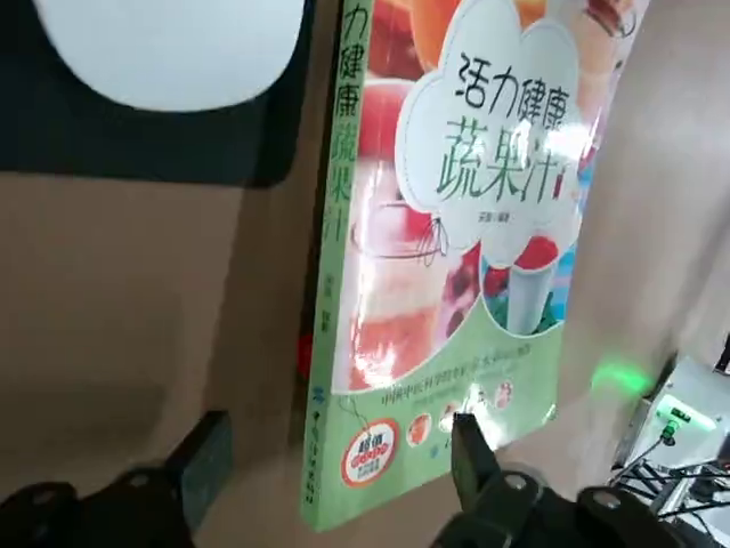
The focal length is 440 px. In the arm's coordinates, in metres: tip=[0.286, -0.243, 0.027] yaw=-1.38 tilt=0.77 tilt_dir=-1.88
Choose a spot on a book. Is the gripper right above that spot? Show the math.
Book: at (456, 241)
Spot straight below the gripper: (331, 412)
Gap right in the picture: about 0.069 m
Gap up in the picture: about 0.047 m
Picture right, in the arm's axes = (cos(yaw), sin(yaw)) = (cos(-1.38), sin(-1.38)) = (0.190, -0.982)
Picture up, in the arm's axes = (-sin(yaw), cos(yaw)) = (0.982, 0.190)
Move = gap right * picture right + gap up * picture up = 0.069 * (0.190, -0.982) + 0.047 * (0.982, 0.190) = (0.059, -0.059) m
New position = tip + move = (0.286, -0.243) + (0.059, -0.059) = (0.345, -0.302) m
Length of the move = sqrt(0.059^2 + (-0.059)^2) = 0.083 m
Lined up (within 0.02 m)? 0.083 >= 0.02, so no
